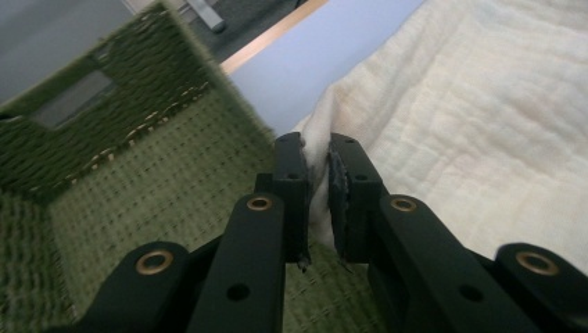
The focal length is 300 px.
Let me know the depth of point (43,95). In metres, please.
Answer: 0.277 m or so.
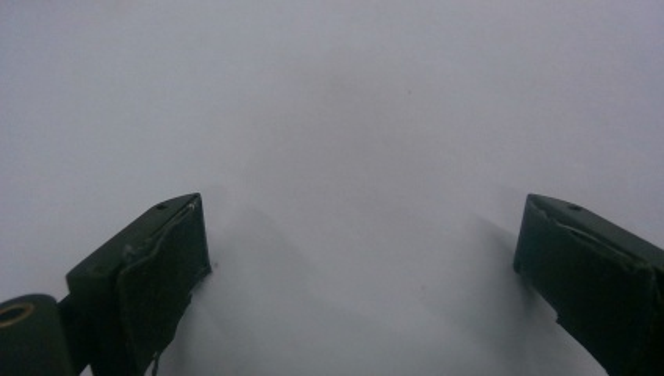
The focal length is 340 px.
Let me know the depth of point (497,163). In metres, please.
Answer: 0.126 m or so.
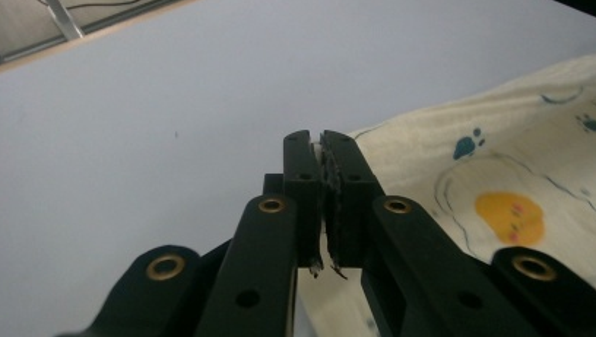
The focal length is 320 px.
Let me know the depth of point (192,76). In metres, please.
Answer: 0.226 m or so.
